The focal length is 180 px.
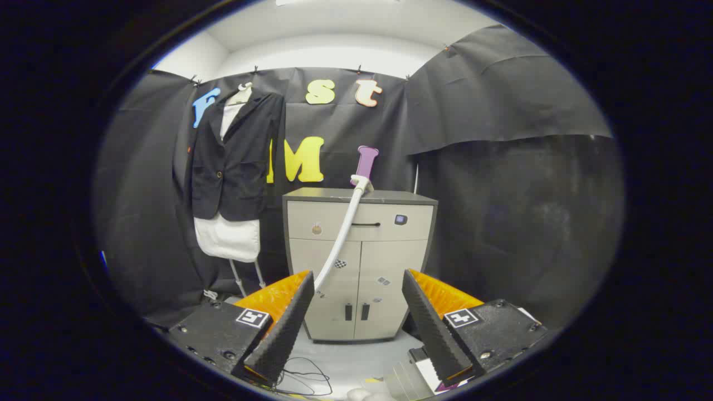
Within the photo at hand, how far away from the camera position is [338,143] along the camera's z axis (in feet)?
3.482

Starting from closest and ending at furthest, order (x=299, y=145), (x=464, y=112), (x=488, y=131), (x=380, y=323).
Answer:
(x=488, y=131) → (x=464, y=112) → (x=380, y=323) → (x=299, y=145)

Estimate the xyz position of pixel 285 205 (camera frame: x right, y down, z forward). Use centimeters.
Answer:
(-24.4, 0.7, 54.1)

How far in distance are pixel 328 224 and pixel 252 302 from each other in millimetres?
493

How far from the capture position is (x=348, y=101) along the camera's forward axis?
102.3cm

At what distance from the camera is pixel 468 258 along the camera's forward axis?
64.9 cm

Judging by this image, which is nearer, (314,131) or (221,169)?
(221,169)

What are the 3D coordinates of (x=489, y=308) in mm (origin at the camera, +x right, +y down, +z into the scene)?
(74, 70, 64)

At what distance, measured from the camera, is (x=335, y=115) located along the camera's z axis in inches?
40.48

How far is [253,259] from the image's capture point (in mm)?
559

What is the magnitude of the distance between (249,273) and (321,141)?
1.068m

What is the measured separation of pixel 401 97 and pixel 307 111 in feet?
2.171

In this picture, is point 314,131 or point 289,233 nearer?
point 289,233

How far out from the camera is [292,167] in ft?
3.310

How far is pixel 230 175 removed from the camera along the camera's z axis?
0.531 metres

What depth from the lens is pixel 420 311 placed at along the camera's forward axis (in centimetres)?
9.3

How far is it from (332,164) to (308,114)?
1.383 ft

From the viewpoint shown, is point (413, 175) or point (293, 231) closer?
point (293, 231)

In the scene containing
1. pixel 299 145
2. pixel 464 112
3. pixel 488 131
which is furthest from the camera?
pixel 299 145

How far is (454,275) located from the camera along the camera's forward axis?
0.718 meters

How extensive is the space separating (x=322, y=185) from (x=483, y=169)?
88.3cm

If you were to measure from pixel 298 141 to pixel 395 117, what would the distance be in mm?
672

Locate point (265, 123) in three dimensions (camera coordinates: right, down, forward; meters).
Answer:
(-0.379, -0.361, 0.564)
